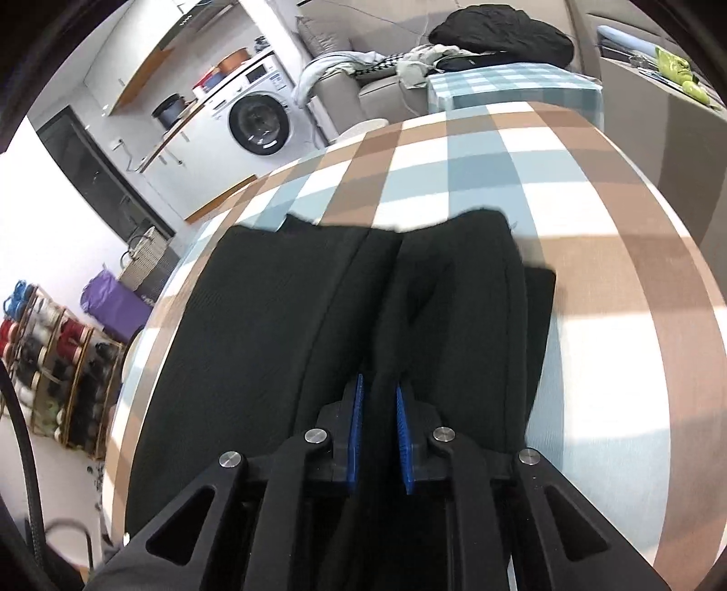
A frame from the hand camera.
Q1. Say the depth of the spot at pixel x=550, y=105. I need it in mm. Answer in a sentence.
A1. The spot at pixel x=550, y=105 is at a depth of 268 mm.

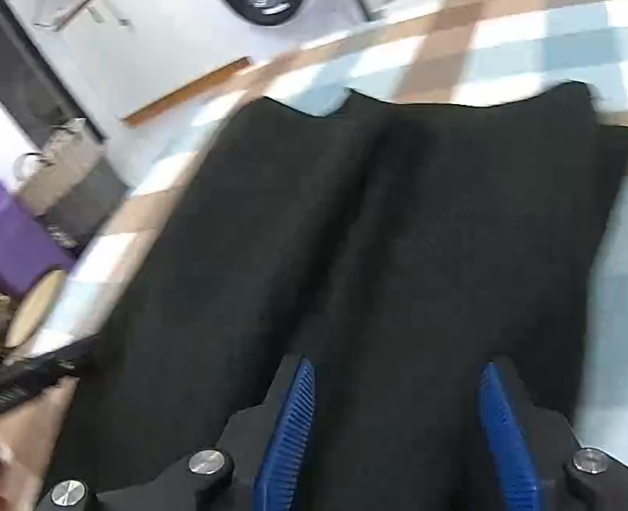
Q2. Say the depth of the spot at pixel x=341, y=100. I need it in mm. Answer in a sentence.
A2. The spot at pixel x=341, y=100 is at a depth of 433 mm.

